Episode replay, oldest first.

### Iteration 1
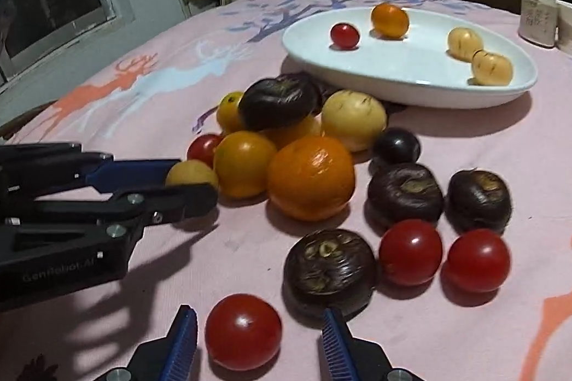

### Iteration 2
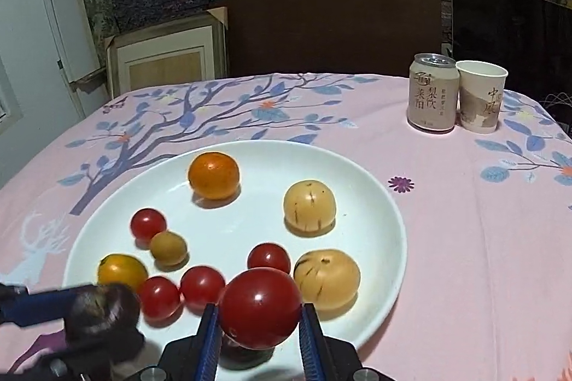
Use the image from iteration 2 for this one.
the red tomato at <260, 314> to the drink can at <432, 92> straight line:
36 cm
